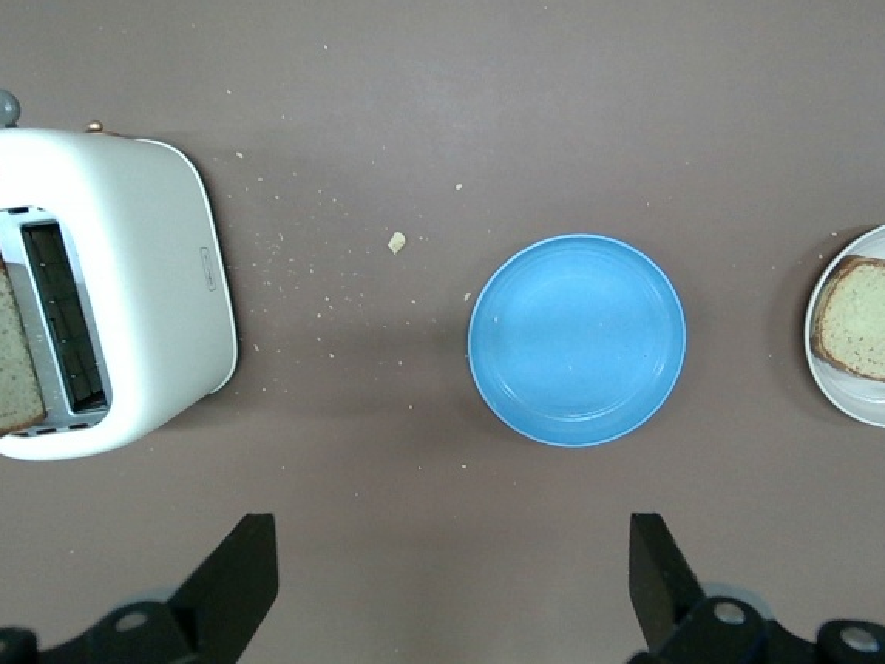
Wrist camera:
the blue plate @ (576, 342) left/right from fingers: Right 8.8 cm.
